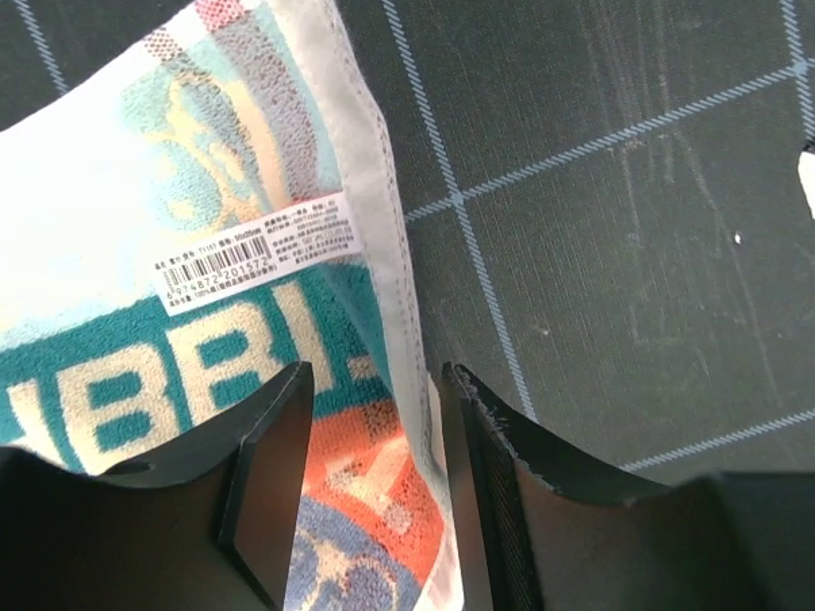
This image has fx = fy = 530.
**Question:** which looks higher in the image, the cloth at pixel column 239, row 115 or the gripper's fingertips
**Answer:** the cloth at pixel column 239, row 115

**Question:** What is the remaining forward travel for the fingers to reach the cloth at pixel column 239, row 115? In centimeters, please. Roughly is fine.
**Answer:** 6

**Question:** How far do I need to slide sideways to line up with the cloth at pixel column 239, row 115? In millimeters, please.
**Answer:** 41 to the left

